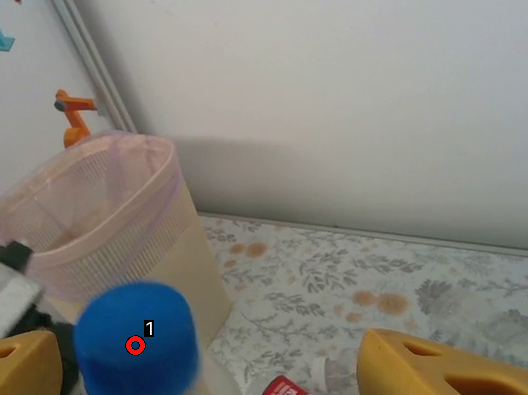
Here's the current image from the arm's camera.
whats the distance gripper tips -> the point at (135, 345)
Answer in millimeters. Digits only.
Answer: 18
